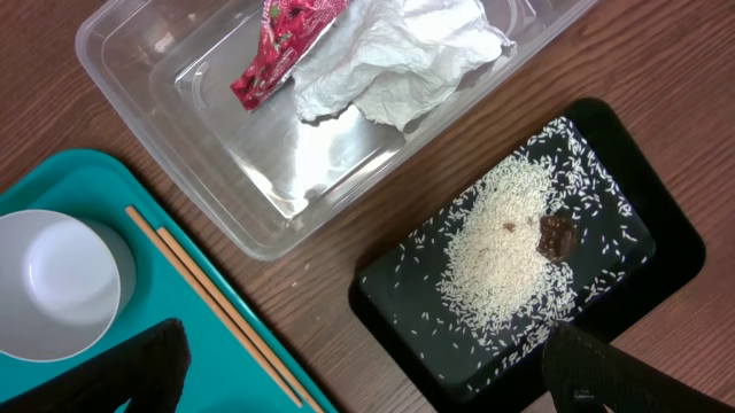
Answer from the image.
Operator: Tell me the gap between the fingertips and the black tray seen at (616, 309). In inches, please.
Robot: Approximately 14.0 inches.
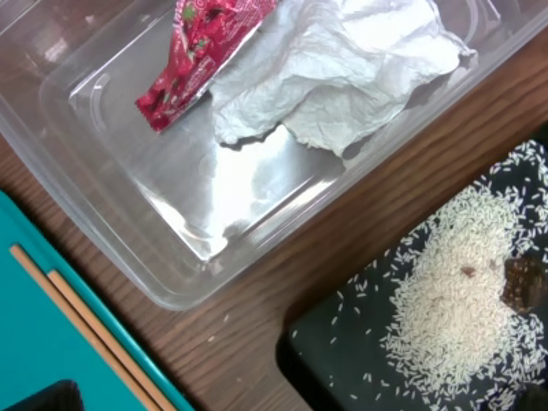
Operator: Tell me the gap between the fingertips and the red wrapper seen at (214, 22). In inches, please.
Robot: Approximately 10.4 inches.
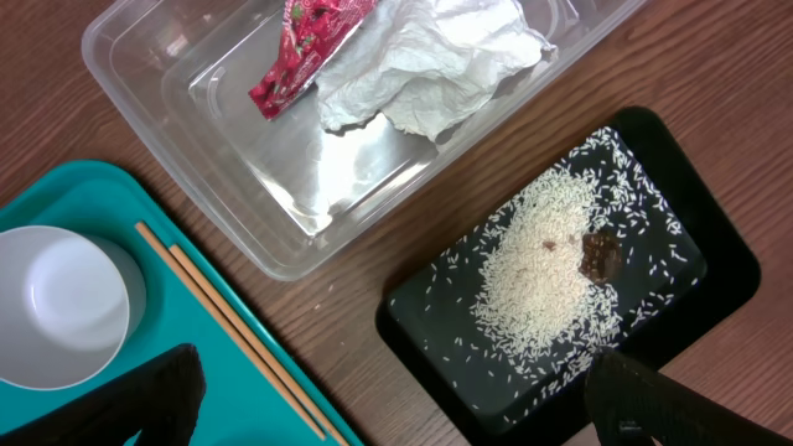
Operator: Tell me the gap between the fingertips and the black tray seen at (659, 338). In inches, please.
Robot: Approximately 13.9 inches.
